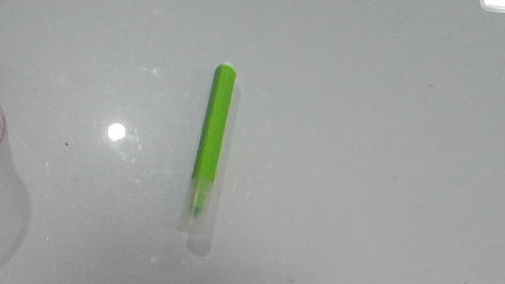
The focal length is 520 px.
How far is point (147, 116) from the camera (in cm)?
37.6
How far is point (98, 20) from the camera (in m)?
0.409
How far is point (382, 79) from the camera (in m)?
0.387
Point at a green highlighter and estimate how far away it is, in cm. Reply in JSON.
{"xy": [209, 150], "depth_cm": 35.4}
